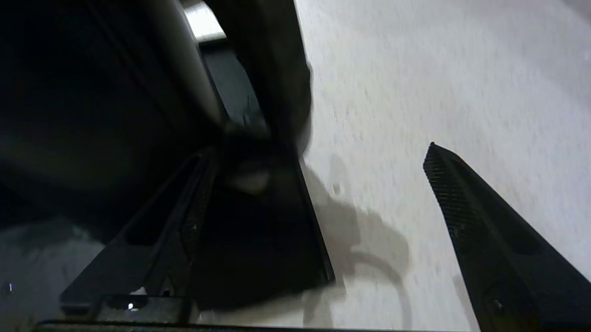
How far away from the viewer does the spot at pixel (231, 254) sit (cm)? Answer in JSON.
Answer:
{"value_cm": 20.1}
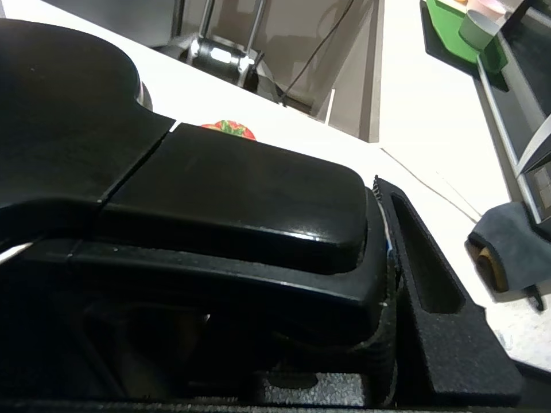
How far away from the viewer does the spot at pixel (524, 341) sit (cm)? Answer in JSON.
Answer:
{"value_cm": 39.6}
